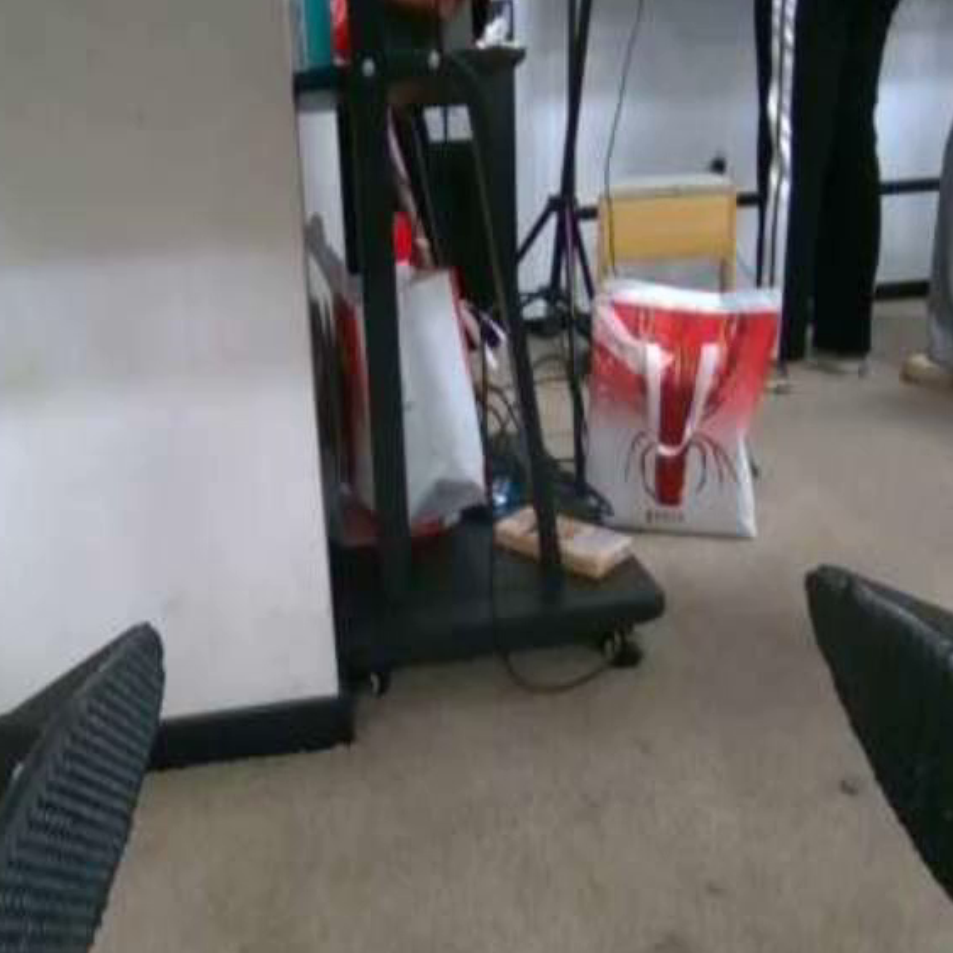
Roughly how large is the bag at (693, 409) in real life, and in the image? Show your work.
True size: about 26.1 cm
Opposite edges: (590, 402), (754, 414)
Size in the image = sqrt((754 - 590)^2 + (414 - 402)^2) = 164 px
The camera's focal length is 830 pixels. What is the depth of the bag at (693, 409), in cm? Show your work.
Distance = focal length * true size / size in the image = 830 * 26.1 / 164 = 132.1 cm
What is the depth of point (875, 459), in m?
1.699
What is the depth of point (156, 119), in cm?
77.8
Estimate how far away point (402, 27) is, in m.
0.923
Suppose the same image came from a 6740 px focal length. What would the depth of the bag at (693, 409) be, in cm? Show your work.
Distance = focal length * true size / size in the image = 6740 * 26.1 / 164 = 1072.6 cm
